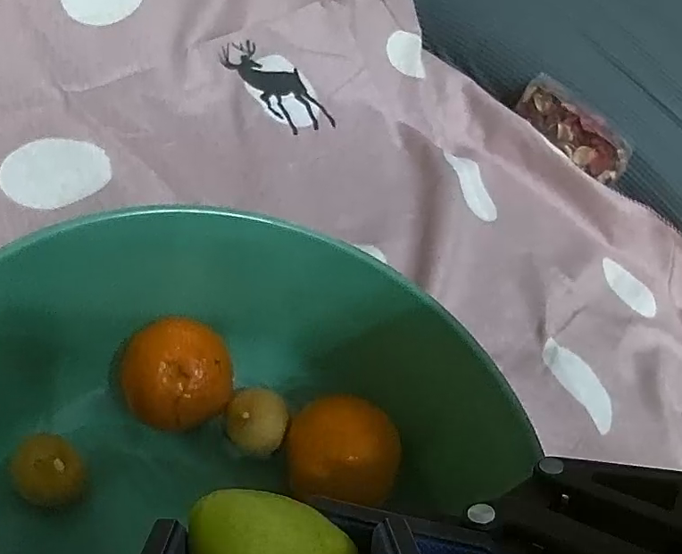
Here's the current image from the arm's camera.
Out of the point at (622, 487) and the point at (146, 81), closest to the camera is the point at (622, 487).
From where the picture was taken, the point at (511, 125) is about 0.525 m away.
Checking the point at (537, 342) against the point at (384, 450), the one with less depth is the point at (384, 450).
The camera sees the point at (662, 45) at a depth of 0.531 m.
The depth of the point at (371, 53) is 0.492 m.
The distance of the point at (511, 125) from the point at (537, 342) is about 0.274 m.
